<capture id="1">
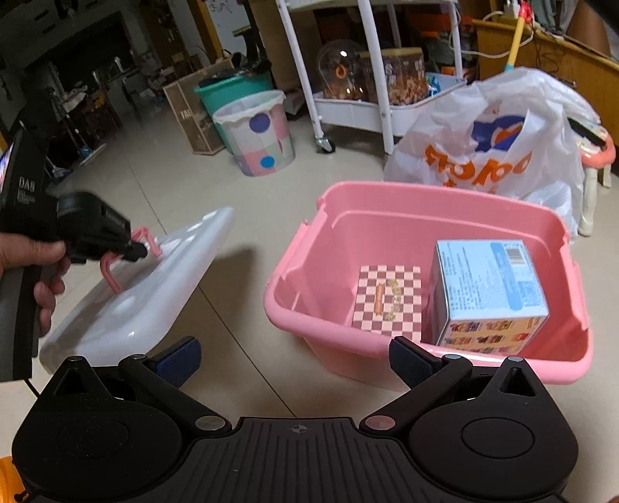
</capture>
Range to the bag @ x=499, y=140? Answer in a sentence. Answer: The bag @ x=499, y=140 appears at a camera distance of 277 millimetres.
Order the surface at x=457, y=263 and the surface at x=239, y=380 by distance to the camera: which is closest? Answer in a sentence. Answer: Of the surface at x=457, y=263 and the surface at x=239, y=380, nearest the camera position is the surface at x=457, y=263.
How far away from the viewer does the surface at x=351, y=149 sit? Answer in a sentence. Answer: The surface at x=351, y=149 has a depth from the camera of 710 millimetres.
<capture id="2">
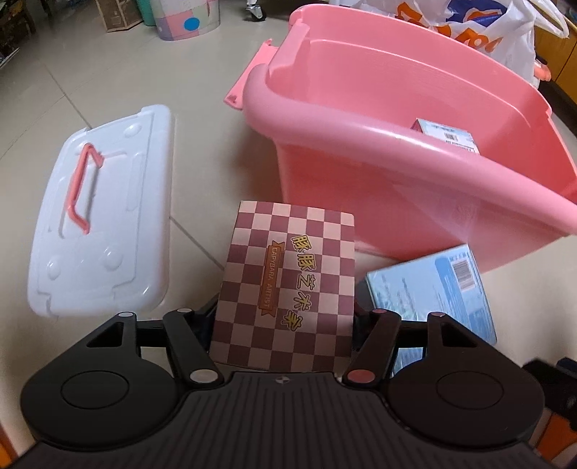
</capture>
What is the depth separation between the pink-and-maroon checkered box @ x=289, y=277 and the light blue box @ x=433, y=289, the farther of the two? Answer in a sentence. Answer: The offset in depth of the light blue box @ x=433, y=289 relative to the pink-and-maroon checkered box @ x=289, y=277 is 38 millimetres.
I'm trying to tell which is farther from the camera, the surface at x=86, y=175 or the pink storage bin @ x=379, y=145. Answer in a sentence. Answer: Between the surface at x=86, y=175 and the pink storage bin @ x=379, y=145, the object deeper in the scene is the surface at x=86, y=175.
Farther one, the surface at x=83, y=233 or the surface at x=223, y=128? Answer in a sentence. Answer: In terms of distance to the camera, between the surface at x=83, y=233 and the surface at x=223, y=128 the larger belongs to the surface at x=223, y=128.
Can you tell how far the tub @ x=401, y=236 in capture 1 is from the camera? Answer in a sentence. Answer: From where the picture was taken, the tub @ x=401, y=236 in capture 1 is about 330 millimetres away.
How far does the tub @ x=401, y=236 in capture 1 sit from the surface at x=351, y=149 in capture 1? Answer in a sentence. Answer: distance from the surface at x=351, y=149 in capture 1 to the tub @ x=401, y=236 in capture 1 is roughly 471 millimetres
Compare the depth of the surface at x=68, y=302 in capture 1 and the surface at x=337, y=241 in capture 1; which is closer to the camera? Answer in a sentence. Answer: Looking at the surface at x=68, y=302 in capture 1 and the surface at x=337, y=241 in capture 1, the camera sits closer to the surface at x=337, y=241 in capture 1.
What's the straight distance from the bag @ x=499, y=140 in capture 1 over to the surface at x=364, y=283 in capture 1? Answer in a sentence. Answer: The direct distance between the bag @ x=499, y=140 in capture 1 and the surface at x=364, y=283 in capture 1 works out to 269 millimetres.
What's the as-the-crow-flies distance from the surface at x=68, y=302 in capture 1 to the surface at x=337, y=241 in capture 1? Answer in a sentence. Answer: Measured point to point, the surface at x=68, y=302 in capture 1 and the surface at x=337, y=241 in capture 1 are 721 millimetres apart.
